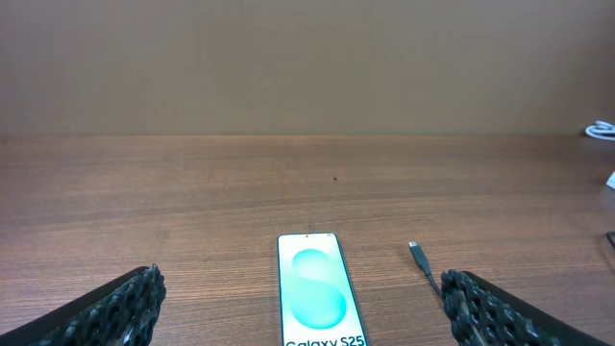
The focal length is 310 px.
Question: The phone located at x=321, y=317: left or right of the hand?
Answer: To reach the phone located at x=321, y=317, the hand has to go right.

Question: How far must the jaws travel forward to reach the level of the phone located at x=321, y=317? Round it.
Answer: Counting only the direction the gripper points, the phone located at x=321, y=317 is ahead of the jaw tips by 11 cm.

Question: Operator here: in the gripper camera, should I jog up or down to aim at the phone located at x=321, y=317?
Answer: To aim directly at the phone located at x=321, y=317, the end effector must shift, in its own camera frame, down.

